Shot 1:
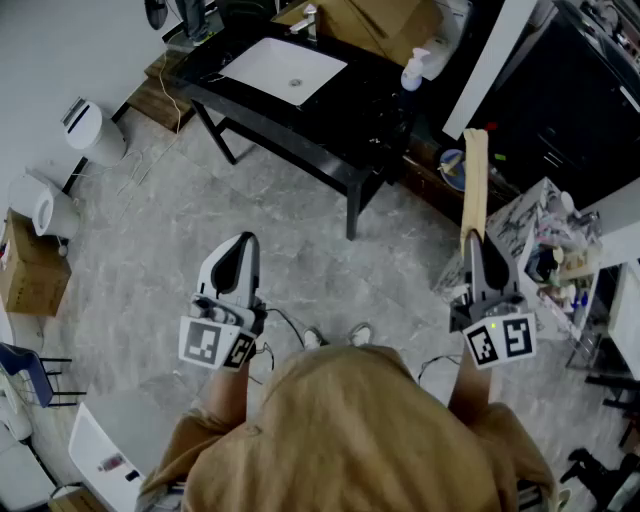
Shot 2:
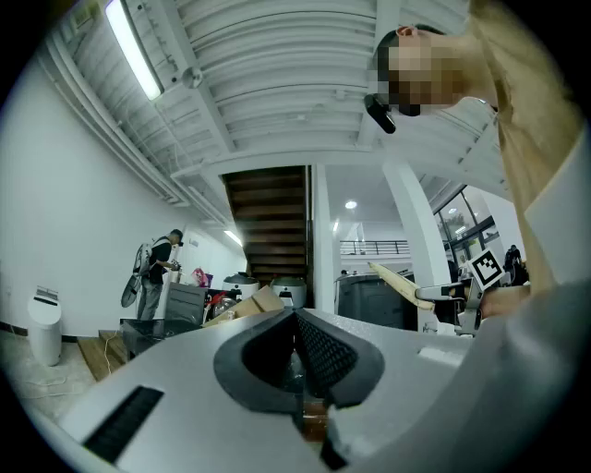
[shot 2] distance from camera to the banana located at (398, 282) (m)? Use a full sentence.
From where the picture was taken, the banana located at (398, 282) is about 0.290m away.
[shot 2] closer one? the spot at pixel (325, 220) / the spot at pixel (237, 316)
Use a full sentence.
Between the spot at pixel (325, 220) and the spot at pixel (237, 316), the one closer to the camera is the spot at pixel (237, 316).
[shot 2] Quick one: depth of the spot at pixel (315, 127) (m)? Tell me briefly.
The spot at pixel (315, 127) sits 1.454m from the camera.
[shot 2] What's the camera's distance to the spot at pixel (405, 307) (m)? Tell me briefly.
The spot at pixel (405, 307) is at a depth of 1.017m.
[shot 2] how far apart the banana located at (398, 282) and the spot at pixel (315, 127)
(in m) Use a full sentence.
The spot at pixel (315, 127) lies at a distance from the banana located at (398, 282) of about 1.866m.
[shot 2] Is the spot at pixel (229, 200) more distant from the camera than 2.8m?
no
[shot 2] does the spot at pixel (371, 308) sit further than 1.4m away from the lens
no
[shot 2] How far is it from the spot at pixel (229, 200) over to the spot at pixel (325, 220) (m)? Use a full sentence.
Taking depth into account, the spot at pixel (229, 200) and the spot at pixel (325, 220) are 1.676m apart.
